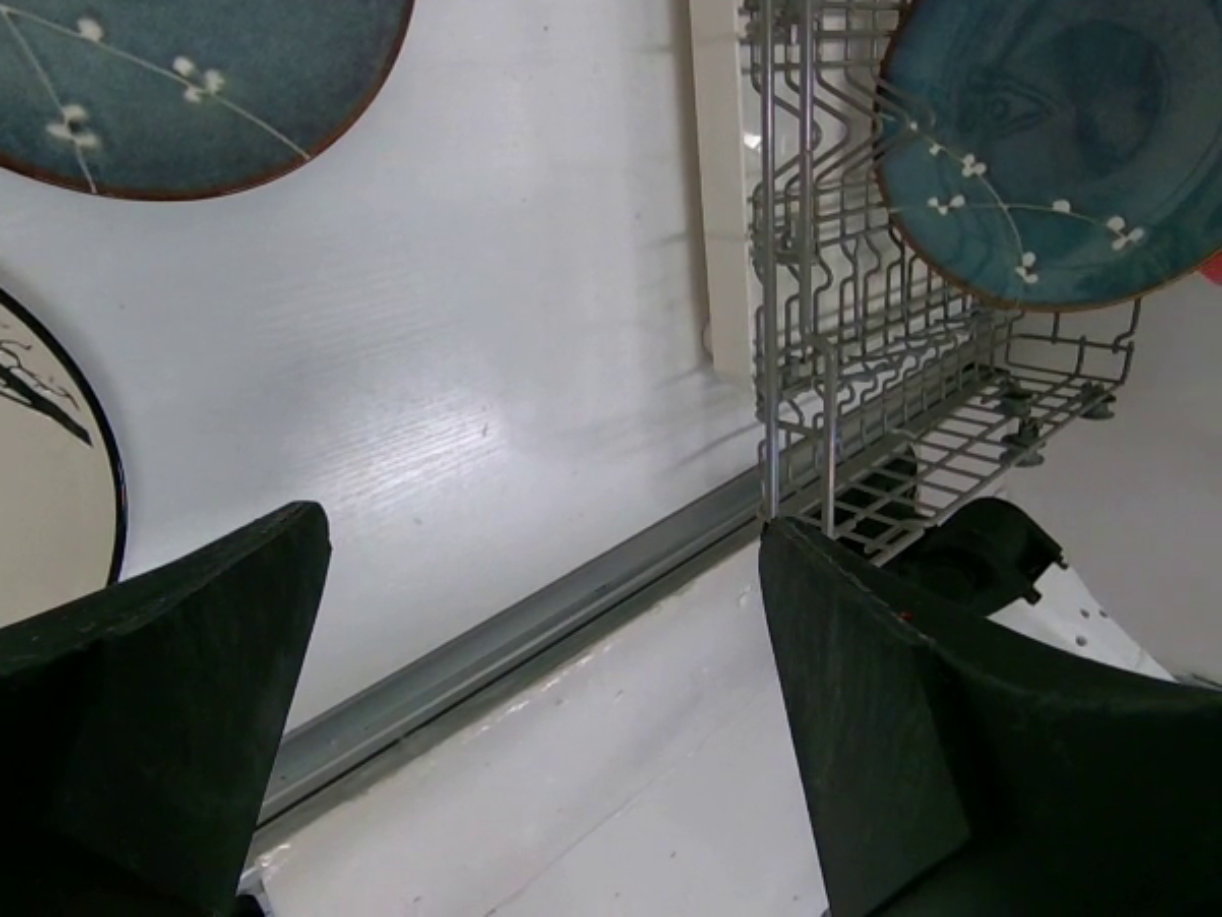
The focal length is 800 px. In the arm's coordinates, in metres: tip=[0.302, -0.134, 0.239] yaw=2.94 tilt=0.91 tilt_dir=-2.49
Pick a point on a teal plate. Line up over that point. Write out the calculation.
Teal plate: pixel (1052, 149)
Going straight down, the gripper lands at: (192, 372)
Error right in the image ≈ 0.405 m
Error up in the image ≈ 0.101 m
Image right, in the arm's axes = (cos(yaw), sin(yaw)) = (cos(2.94), sin(2.94)) = (-0.980, 0.200)
Image up, in the arm's axes = (-sin(yaw), cos(yaw)) = (-0.200, -0.980)
Move = error right * image right + error up * image up = 0.405 * (-0.980, 0.200) + 0.101 * (-0.200, -0.980) = (-0.417, -0.018) m
New position = tip + move = (0.302, -0.134) + (-0.417, -0.018) = (-0.115, -0.152) m
Distance to move = sqrt((-0.417)^2 + (-0.018)^2) = 0.417 m
Lined up before the move (within 0.02 m)? 0.417 >= 0.02, so no
